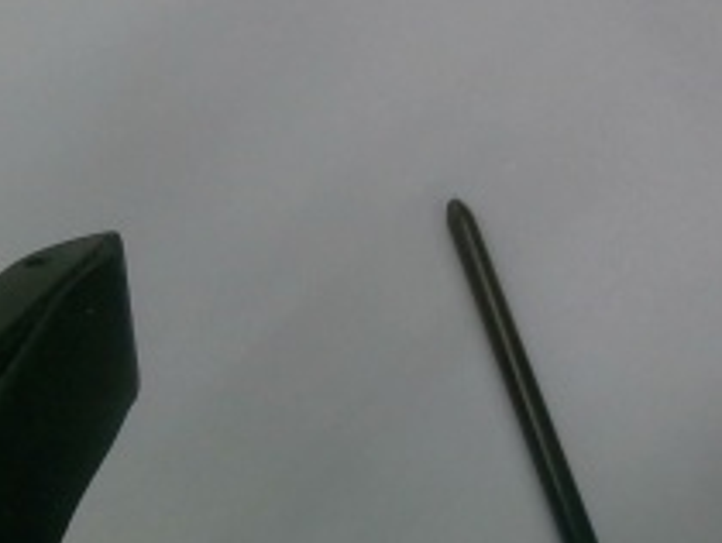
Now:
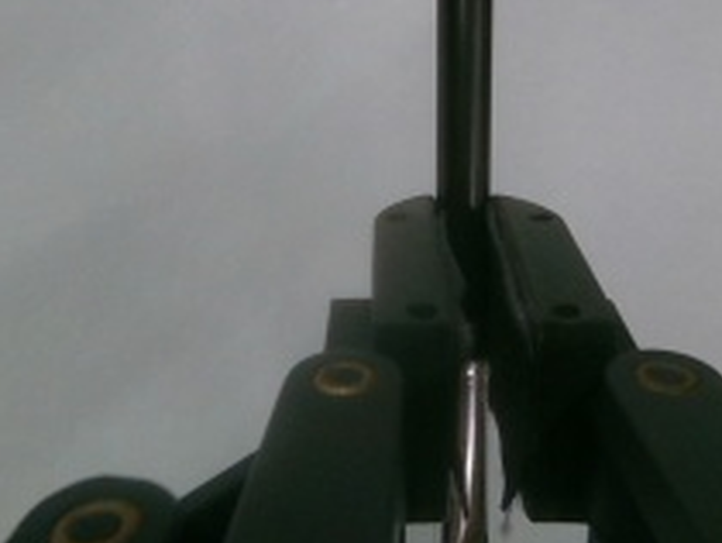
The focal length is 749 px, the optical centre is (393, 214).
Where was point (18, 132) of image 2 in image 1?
[256, 316]
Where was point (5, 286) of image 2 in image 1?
[257, 448]
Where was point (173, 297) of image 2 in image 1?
[390, 449]
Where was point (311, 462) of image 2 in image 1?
on the gripper
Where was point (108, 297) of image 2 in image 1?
[337, 453]
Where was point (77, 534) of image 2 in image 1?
on the gripper
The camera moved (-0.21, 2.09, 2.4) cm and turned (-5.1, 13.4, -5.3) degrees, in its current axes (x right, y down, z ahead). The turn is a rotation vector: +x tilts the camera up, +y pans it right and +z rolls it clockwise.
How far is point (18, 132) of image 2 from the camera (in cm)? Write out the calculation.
Match in image 1: (256, 316)
Lens distortion: small
Corrected for the turn = (256, 316) rotated by (5.1, -13.4, 5.3) degrees = (59, 231)
Shift in y = 231 - 132 = 99 px
Pixels from centre = 231 - 214 = 17 px
Depth = (focal length * move down - pixels from centre * move ahead) / shift = (749 * 2.09 - 17 * 2.4) / 99 = (1565.41 - 40.8) / 99 = 1524.61 / 99 = 15.4 cm
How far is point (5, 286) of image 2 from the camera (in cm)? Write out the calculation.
Match in image 1: (257, 448)
Lens distortion: small
Corrected for the turn = (257, 448) rotated by (5.1, -13.4, 5.3) degrees = (50, 369)
Shift in y = 369 - 286 = 83 px
Pixels from centre = 369 - 214 = 155 px
Depth = (focal length * move down - pixels from centre * move ahead) / shift = (749 * 2.09 - 155 * 2.4) / 83 = (1565.41 - 372) / 83 = 1193.41 / 83 = 14.4 cm
